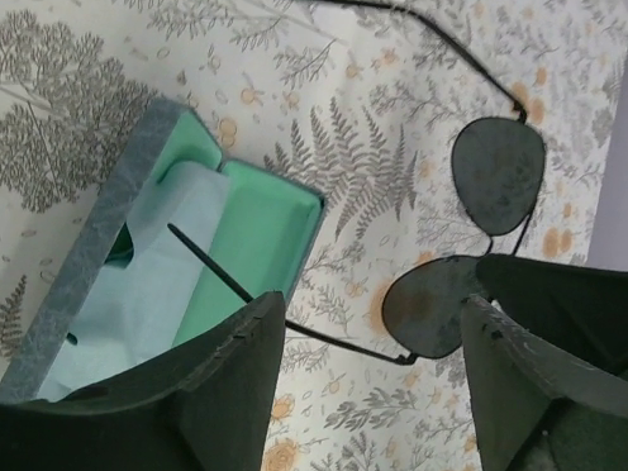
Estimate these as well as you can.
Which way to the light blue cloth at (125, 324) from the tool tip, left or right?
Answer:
Left.
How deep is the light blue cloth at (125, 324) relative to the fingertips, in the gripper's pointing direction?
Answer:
4.6cm.
